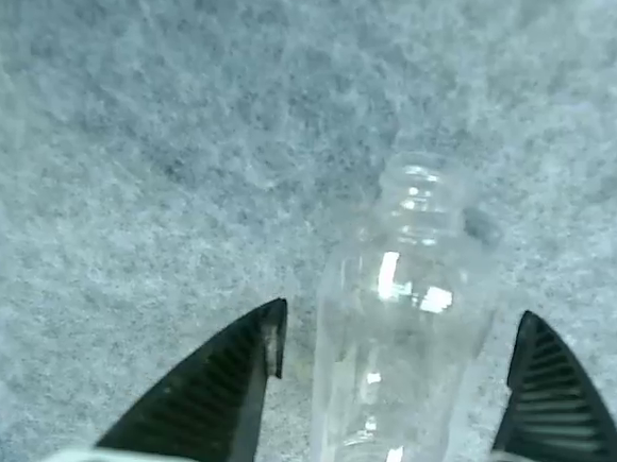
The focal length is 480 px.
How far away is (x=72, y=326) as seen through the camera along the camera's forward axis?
0.160 m

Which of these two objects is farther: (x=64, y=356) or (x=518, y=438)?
(x=64, y=356)

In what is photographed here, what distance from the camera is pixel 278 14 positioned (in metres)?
0.108

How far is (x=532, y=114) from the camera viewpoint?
111 millimetres

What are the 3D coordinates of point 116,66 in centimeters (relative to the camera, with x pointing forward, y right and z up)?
(11.9, -4.6, 4.0)

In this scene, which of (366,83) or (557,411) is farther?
(366,83)

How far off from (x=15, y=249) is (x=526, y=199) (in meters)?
0.146

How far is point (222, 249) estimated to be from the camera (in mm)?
139

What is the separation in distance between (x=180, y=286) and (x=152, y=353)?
0.030m

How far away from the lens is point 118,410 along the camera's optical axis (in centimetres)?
17.7

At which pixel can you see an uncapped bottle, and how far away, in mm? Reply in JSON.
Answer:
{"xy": [417, 246], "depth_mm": 128}

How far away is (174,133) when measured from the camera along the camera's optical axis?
0.408 ft

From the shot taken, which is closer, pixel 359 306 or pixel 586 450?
pixel 586 450

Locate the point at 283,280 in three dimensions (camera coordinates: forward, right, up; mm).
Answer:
(142, -7, -15)

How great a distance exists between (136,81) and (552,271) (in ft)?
0.391

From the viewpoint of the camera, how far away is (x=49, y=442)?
18.9 centimetres

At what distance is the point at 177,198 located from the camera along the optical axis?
13.3 cm
